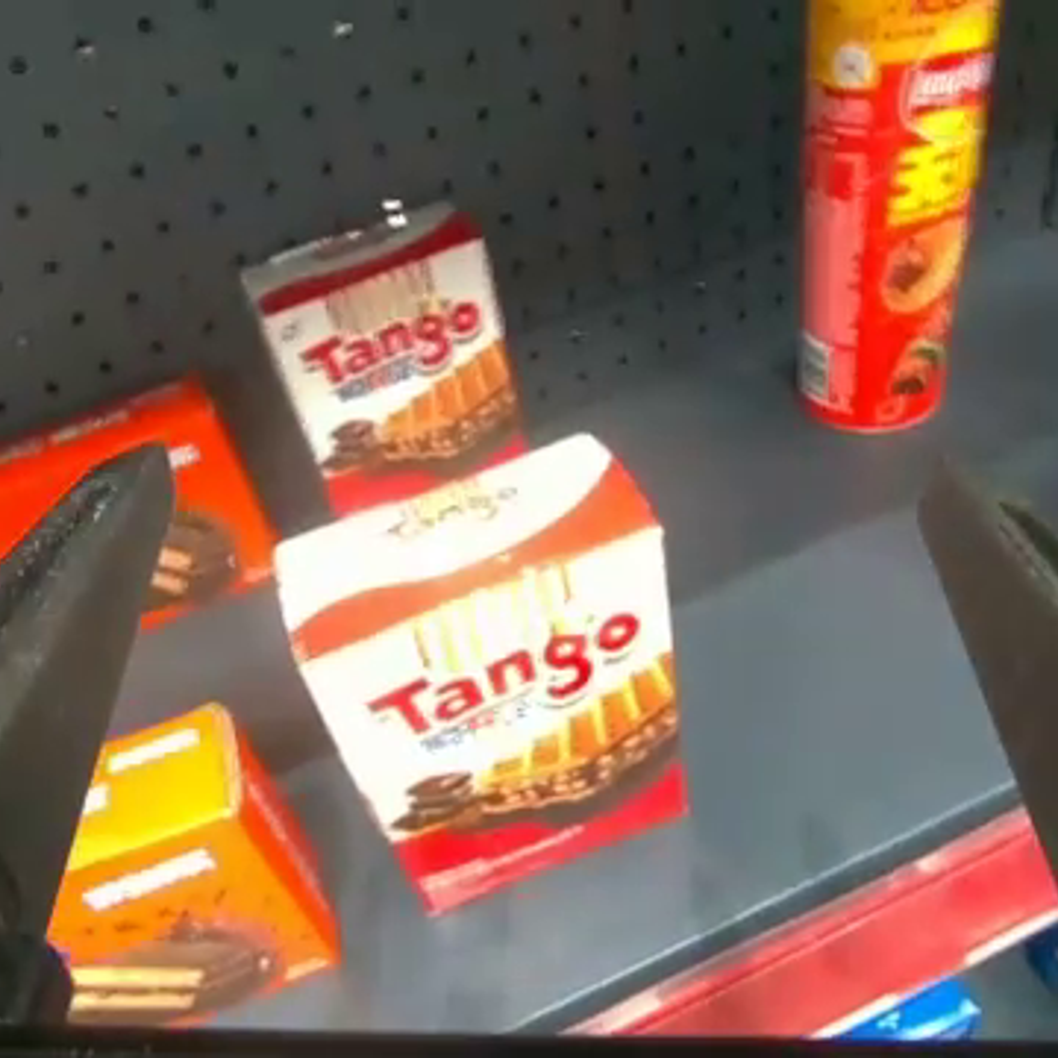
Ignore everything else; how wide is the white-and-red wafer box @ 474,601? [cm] 9.9 centimeters.
